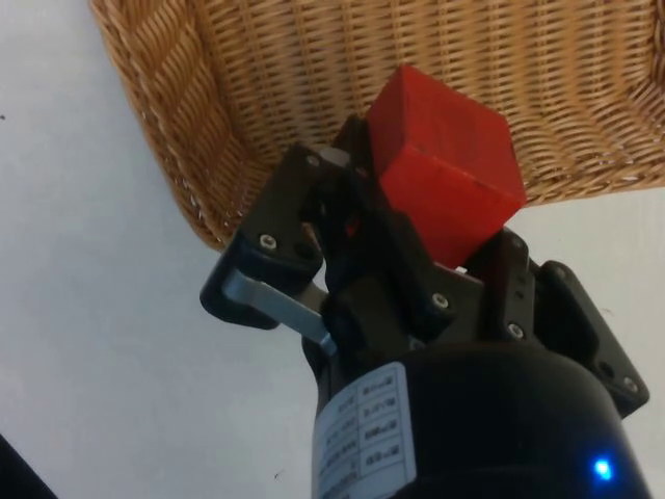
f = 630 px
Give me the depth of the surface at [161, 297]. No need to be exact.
0.47 m.
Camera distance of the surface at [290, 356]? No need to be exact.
0.51 m.
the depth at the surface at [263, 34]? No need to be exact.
0.34 m.
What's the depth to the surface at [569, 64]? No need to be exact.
0.35 m.
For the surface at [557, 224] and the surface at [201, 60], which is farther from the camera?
The surface at [557, 224].
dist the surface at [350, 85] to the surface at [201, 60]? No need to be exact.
0.08 m.
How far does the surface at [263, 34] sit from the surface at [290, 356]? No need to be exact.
0.26 m.
